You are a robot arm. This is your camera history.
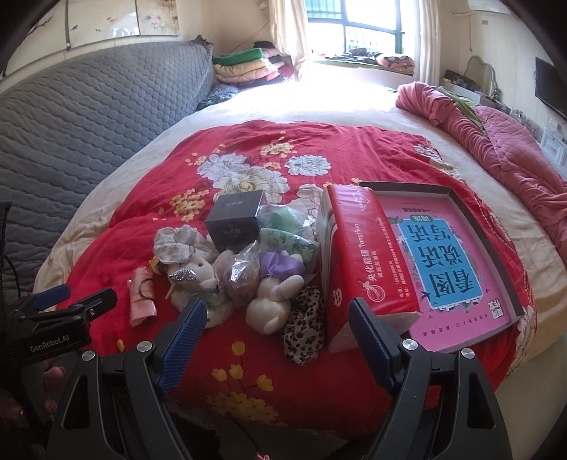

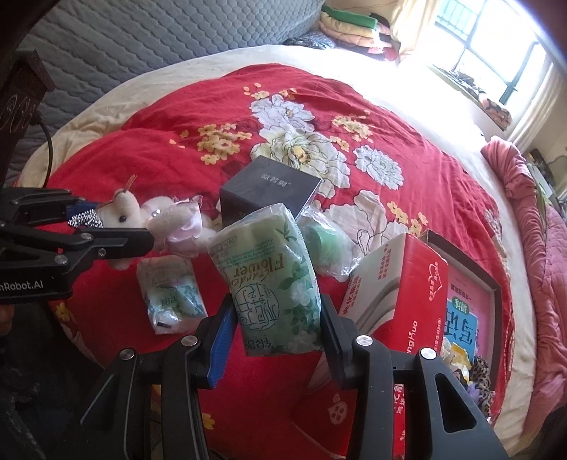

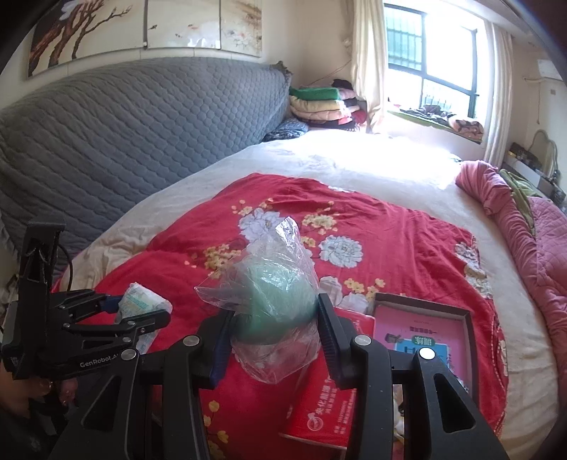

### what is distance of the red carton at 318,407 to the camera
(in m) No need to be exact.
0.18

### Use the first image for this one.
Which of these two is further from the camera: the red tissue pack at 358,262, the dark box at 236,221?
dark box

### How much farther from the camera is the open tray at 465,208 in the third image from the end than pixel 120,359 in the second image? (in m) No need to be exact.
0.25

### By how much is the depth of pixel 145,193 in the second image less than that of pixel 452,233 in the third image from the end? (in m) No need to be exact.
0.07

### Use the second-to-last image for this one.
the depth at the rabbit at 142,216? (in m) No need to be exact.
0.13

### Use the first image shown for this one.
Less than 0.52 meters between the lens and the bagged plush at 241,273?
yes

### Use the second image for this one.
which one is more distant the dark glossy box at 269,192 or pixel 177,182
pixel 177,182

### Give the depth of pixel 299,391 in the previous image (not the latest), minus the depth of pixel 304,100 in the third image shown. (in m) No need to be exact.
-1.47

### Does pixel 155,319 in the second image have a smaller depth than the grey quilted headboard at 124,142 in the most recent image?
yes

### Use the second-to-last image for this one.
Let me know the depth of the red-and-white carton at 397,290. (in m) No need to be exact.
0.14

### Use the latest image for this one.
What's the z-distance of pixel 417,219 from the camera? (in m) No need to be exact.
0.57

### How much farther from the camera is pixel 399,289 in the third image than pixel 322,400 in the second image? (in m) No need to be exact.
0.27

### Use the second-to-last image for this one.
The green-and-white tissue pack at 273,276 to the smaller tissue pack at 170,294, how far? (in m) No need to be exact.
0.12

